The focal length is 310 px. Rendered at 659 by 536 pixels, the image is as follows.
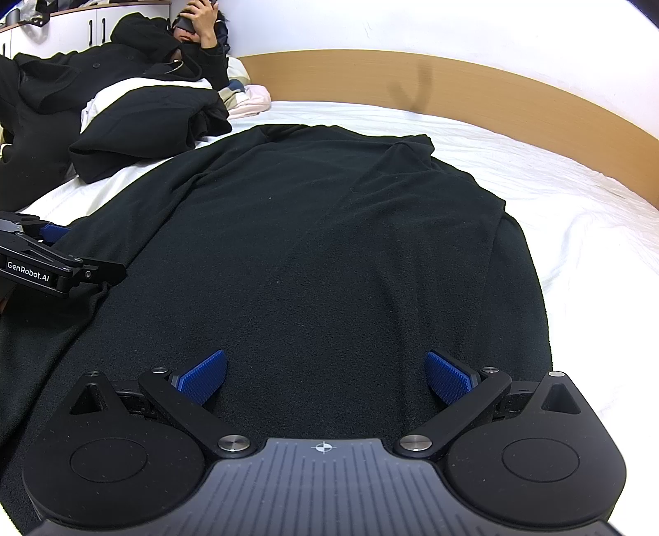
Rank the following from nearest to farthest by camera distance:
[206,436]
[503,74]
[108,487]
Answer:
[108,487], [206,436], [503,74]

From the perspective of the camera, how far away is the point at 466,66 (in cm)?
53.3

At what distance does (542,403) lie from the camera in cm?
6.8

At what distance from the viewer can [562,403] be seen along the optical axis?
72 mm

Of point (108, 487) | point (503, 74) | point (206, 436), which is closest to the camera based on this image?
point (108, 487)

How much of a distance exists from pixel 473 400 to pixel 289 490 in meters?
0.055

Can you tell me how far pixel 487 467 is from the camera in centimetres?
4.8

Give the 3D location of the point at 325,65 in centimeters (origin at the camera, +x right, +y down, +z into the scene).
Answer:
(-2.8, -61.6, 70.7)

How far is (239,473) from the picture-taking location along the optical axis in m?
0.050

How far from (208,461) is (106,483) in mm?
25

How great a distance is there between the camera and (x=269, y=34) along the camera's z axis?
2.499 feet

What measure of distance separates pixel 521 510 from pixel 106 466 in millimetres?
79

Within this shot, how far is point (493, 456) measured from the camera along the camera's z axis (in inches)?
2.02

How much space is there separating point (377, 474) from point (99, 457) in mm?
58

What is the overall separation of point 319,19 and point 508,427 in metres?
1.029

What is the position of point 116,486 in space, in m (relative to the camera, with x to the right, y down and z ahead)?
(-0.041, 0.037, 0.038)

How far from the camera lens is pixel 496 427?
2.38 inches

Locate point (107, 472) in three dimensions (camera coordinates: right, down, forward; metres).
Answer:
(-0.045, 0.037, 0.040)

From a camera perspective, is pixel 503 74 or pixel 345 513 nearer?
pixel 345 513

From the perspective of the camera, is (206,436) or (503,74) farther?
(503,74)

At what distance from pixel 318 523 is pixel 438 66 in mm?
808

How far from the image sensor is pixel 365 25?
2.040 ft
